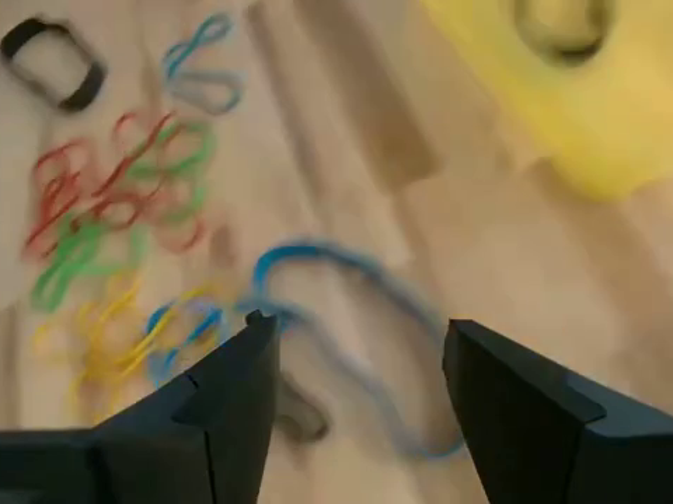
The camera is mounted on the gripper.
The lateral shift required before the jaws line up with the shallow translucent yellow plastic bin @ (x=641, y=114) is one hundred eighty millimetres right.
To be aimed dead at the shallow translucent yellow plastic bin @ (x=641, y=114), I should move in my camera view up.
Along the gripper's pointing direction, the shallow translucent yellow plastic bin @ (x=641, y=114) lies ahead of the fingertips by one hundred eighty-nine millimetres.
